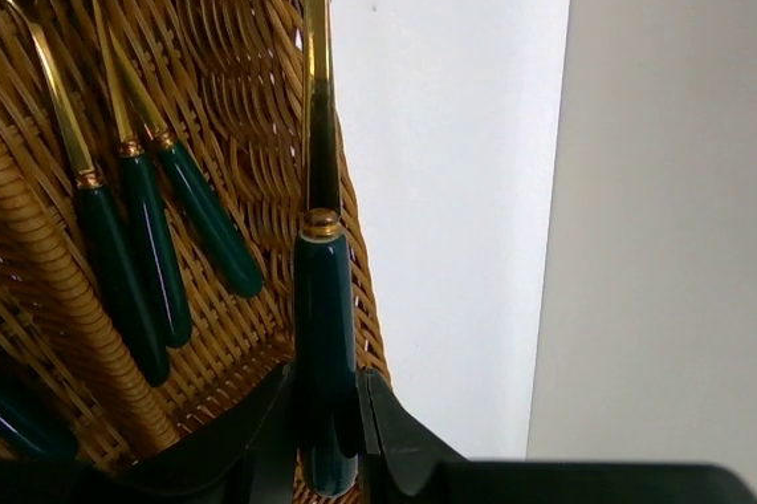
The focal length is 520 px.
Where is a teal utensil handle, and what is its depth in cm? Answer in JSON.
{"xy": [112, 259], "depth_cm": 17.8}
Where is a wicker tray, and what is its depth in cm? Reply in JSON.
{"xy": [8, 285], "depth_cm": 15.8}
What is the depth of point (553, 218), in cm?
54.5
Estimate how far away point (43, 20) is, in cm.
14.9
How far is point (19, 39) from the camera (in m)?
0.148
